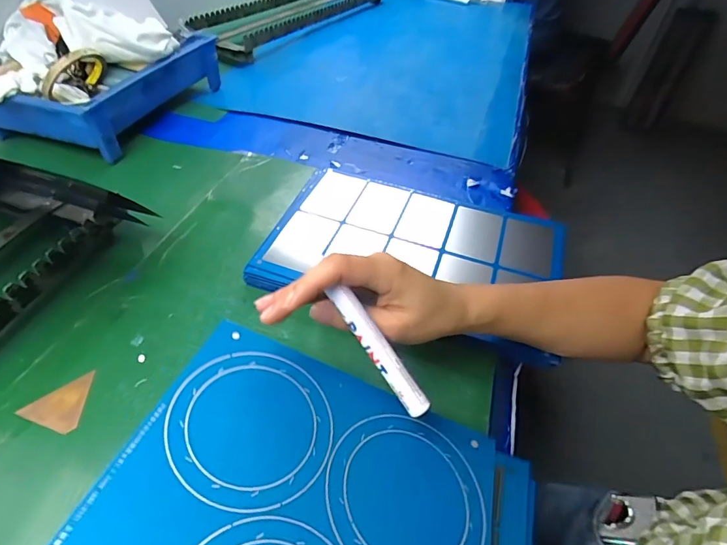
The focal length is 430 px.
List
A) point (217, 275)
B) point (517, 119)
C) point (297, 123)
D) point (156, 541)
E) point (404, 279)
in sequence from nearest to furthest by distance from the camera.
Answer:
point (156, 541)
point (404, 279)
point (217, 275)
point (297, 123)
point (517, 119)

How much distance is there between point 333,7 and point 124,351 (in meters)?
0.939

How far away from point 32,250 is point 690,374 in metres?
0.591

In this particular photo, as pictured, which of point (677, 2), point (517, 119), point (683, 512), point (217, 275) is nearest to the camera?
point (683, 512)

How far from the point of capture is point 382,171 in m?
0.586

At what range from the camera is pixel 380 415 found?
12.00 inches

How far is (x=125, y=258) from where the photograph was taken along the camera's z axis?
1.467 feet

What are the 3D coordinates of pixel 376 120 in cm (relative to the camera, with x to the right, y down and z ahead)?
(2.0, -24.1, 67.3)

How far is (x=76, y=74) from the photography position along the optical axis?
0.566 m

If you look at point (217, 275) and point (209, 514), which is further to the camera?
point (217, 275)

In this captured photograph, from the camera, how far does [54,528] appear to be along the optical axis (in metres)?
0.284

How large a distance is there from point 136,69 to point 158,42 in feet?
0.167

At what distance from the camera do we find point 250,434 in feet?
0.888

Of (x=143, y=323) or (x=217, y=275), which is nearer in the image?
(x=143, y=323)

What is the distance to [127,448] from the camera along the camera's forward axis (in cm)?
24.2

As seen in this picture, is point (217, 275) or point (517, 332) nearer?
point (517, 332)

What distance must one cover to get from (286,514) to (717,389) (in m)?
0.279

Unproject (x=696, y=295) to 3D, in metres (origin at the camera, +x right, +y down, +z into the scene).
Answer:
(0.234, 0.015, 0.315)

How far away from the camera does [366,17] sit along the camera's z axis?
3.454 feet

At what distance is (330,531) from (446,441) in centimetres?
9.9

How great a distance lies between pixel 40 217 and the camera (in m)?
0.455

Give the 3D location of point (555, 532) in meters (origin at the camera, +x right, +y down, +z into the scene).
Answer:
(0.162, 0.219, 0.388)

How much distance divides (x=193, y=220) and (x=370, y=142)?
0.286 meters
